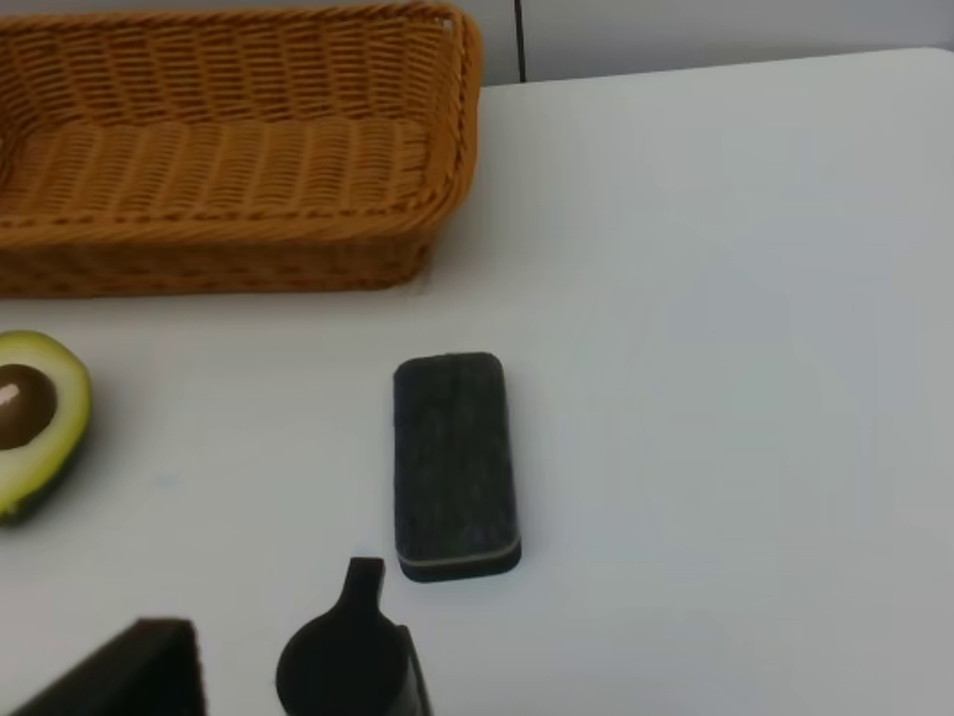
**Question:** Does the black case at 456,522 appear on the right-hand side relative to the gripper? Return a boolean.
**Answer:** false

**Question:** Does the halved avocado appear on the right-hand side relative to the gripper? Return a boolean.
**Answer:** false

